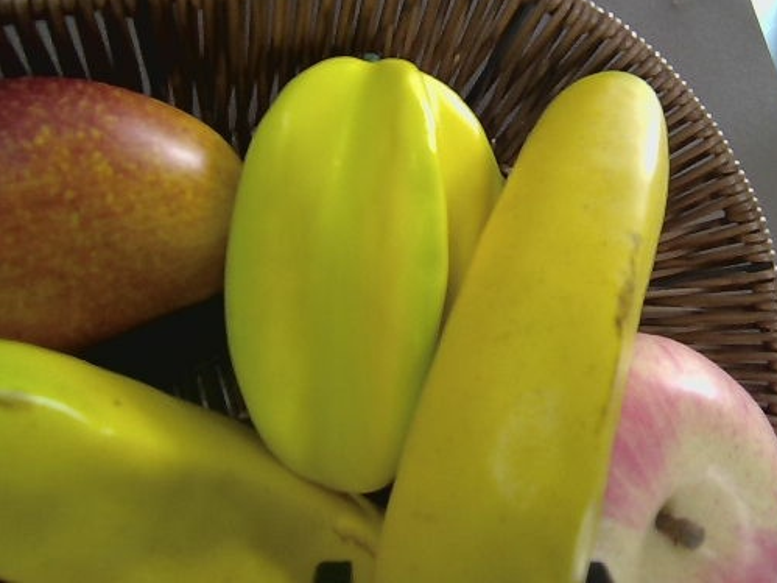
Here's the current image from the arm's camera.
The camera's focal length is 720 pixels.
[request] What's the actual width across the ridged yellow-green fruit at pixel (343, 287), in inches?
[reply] Best guess: 1.8 in.
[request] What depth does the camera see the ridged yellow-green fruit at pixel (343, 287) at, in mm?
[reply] Approximately 129 mm.
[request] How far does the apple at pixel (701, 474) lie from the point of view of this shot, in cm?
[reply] Maybe 14.6 cm.
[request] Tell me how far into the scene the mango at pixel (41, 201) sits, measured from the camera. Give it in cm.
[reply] Estimated at 13.4 cm.
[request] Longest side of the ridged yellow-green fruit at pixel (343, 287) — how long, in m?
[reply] About 0.081 m.
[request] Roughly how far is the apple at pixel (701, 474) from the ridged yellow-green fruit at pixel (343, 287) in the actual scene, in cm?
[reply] Close to 8.4 cm.
